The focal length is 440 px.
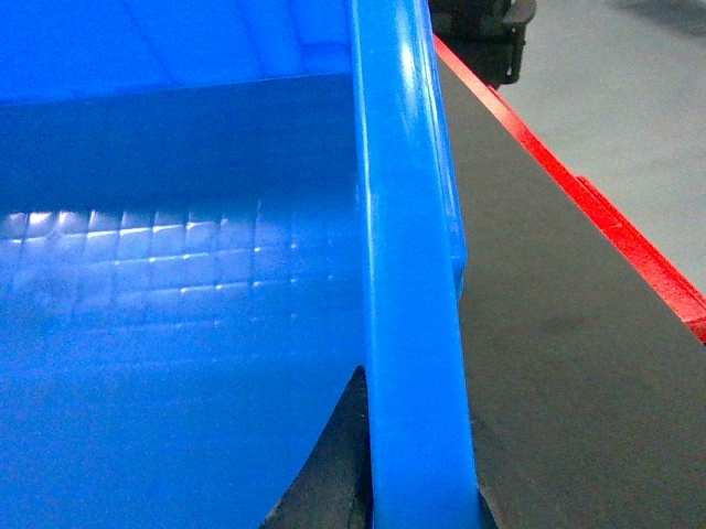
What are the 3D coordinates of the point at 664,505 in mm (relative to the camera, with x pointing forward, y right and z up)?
(294, 203, -156)

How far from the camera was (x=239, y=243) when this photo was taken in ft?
0.84

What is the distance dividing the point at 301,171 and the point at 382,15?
7.06 inches

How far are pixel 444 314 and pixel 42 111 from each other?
11.63 inches

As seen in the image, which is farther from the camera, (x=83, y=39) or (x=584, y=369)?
(x=584, y=369)

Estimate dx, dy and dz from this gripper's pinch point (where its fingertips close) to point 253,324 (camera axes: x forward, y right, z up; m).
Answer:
(0.135, -0.067, -0.005)

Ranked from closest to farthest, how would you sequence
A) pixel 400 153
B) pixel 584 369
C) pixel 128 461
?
pixel 400 153 < pixel 128 461 < pixel 584 369

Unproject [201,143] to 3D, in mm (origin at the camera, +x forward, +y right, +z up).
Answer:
(267, -97, 79)

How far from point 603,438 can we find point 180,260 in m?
0.32

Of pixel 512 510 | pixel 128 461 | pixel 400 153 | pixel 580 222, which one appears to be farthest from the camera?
pixel 580 222

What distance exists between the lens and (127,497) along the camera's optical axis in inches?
8.28

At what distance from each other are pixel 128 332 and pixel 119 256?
1.96 inches

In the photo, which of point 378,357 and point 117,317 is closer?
point 378,357

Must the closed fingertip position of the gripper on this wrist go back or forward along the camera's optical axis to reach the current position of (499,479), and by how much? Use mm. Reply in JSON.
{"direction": "back", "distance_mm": 34}

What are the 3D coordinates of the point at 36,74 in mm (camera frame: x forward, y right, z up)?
(250, -184, 114)

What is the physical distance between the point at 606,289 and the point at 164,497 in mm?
394

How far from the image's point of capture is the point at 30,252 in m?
0.27

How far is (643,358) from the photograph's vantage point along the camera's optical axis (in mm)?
362

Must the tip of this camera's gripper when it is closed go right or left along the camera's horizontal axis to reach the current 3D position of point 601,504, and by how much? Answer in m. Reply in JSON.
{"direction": "right", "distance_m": 0.155}

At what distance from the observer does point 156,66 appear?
9.81 inches

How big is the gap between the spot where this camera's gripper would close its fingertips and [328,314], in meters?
0.14

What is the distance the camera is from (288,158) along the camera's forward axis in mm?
267

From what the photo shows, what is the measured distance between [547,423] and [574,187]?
0.31 metres

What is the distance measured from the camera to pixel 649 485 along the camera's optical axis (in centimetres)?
30.3

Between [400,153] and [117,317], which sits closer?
[400,153]

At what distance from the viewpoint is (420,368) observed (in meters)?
0.07

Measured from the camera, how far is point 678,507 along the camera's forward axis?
0.29 m
